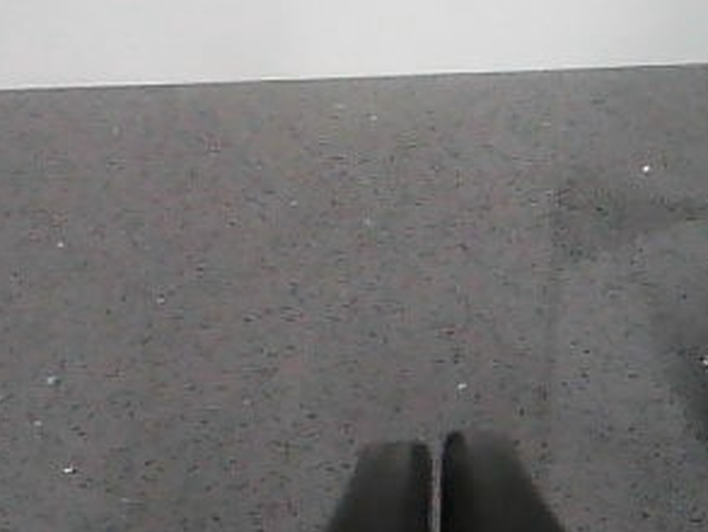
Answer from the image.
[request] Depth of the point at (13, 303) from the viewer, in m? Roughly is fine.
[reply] 0.53 metres
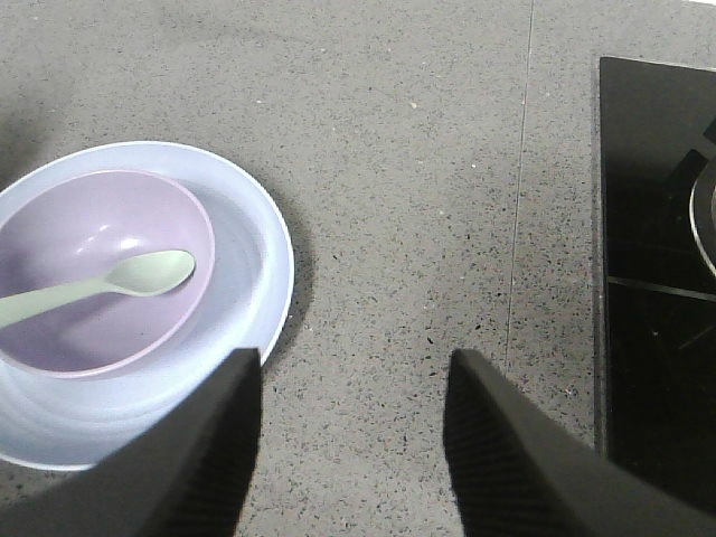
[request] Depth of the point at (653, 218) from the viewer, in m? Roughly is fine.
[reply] 0.39 metres
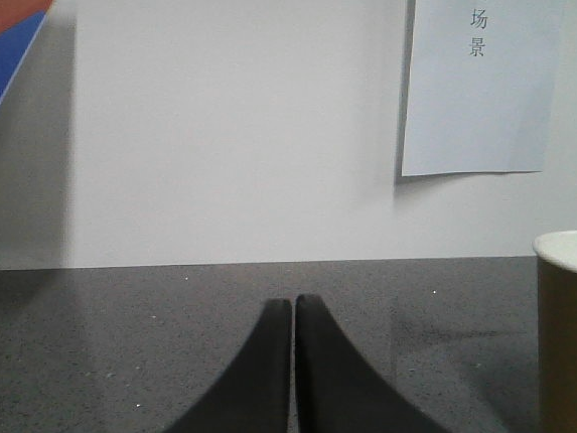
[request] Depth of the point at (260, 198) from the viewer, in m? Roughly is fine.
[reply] 0.66 metres
